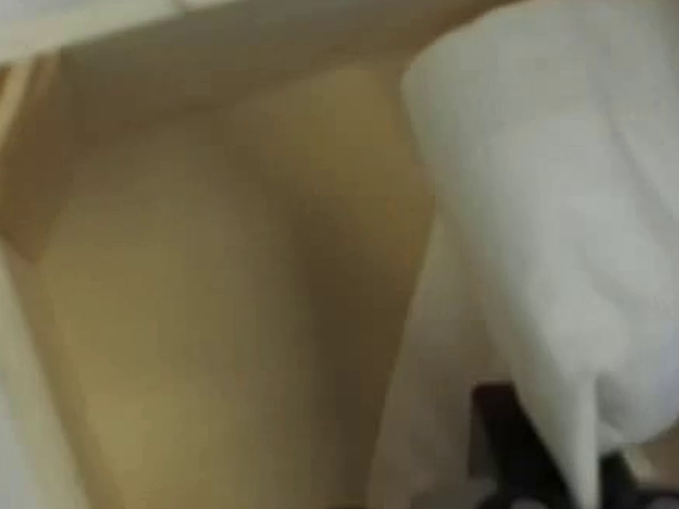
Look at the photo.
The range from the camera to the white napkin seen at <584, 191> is 14.3 cm.
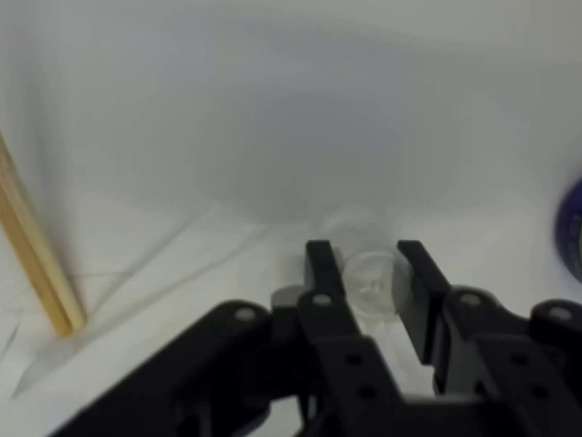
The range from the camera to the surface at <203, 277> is 18.4 cm.
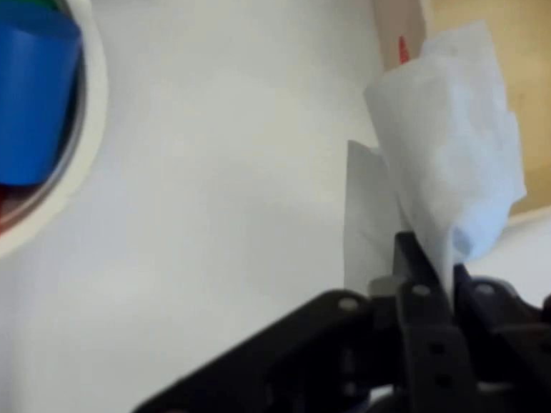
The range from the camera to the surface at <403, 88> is 14.2 cm.
